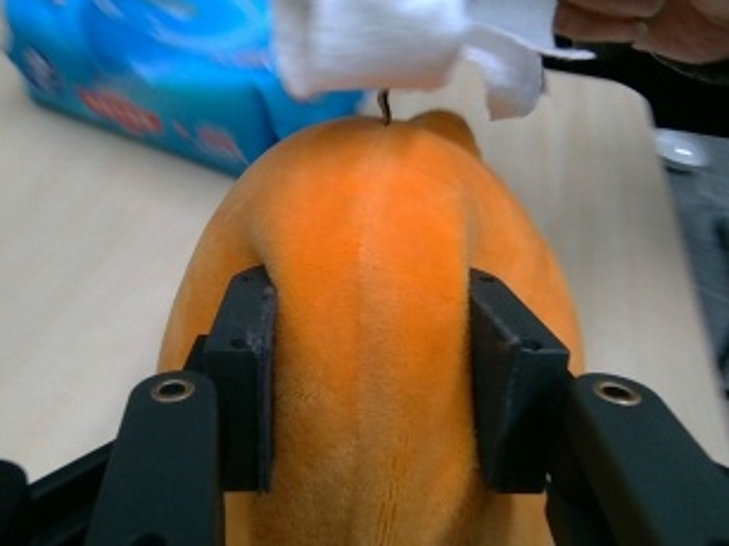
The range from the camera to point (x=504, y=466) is 8 centimeters.
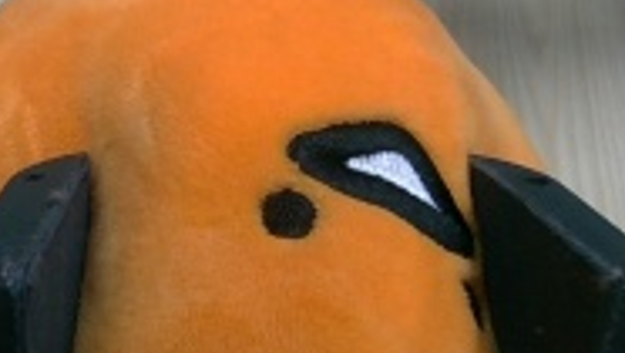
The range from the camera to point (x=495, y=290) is 9 centimeters.
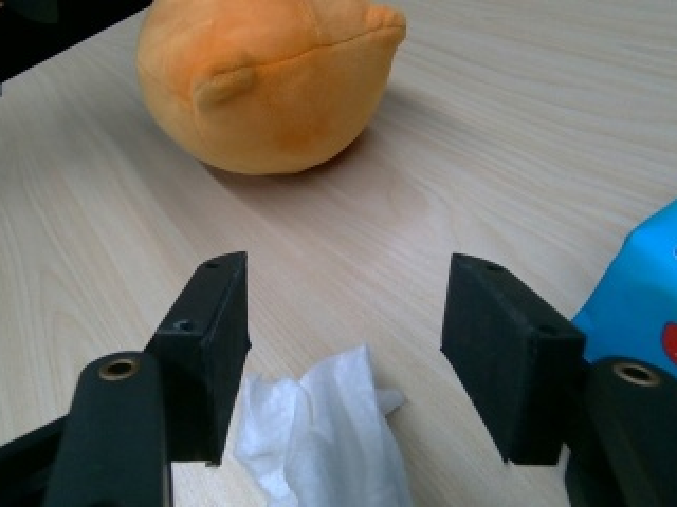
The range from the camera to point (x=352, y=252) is 22 centimeters.
